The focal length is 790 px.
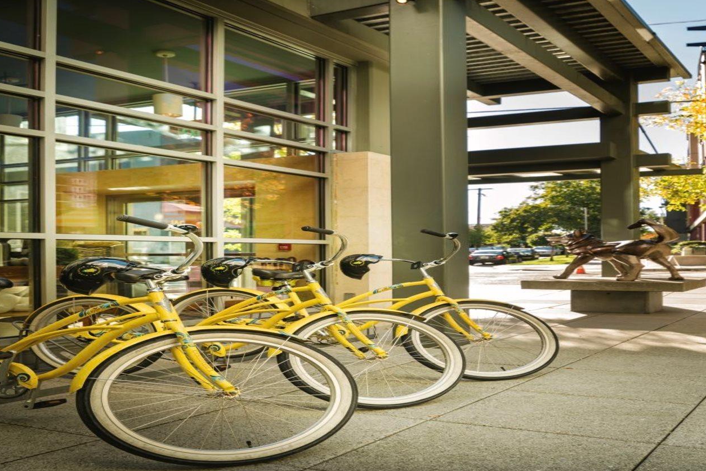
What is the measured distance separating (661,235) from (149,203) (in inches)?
284

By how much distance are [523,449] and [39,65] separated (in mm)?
6150

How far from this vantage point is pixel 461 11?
29.9 feet

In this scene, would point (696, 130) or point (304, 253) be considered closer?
point (304, 253)

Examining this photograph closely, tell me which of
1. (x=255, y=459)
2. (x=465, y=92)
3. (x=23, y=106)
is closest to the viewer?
(x=255, y=459)

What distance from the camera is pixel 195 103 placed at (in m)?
9.72

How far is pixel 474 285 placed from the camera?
2293 cm

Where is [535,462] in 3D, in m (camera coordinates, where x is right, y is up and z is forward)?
(0.89, -1.10, 3.81)

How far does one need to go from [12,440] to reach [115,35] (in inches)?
221

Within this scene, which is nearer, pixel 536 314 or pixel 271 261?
pixel 271 261

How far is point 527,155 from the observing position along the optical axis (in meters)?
19.7

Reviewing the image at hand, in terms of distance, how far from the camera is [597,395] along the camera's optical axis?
18.1 feet

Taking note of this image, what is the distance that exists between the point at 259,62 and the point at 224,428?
7123 millimetres

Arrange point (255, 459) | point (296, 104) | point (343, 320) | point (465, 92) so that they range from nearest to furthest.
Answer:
point (255, 459) < point (343, 320) < point (465, 92) < point (296, 104)

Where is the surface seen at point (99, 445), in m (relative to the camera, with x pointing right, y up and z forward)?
(-1.35, -1.12, 4.18)

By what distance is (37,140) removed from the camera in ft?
25.4

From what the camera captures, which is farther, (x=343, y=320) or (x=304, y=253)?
(x=304, y=253)

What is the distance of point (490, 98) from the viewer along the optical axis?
18.1 meters

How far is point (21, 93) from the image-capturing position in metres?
7.57

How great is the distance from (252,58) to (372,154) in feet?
7.45

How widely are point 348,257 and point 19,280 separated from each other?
3.64 meters

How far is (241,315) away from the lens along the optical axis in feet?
18.2

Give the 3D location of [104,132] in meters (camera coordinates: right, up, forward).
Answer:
(-2.70, 1.12, 8.54)
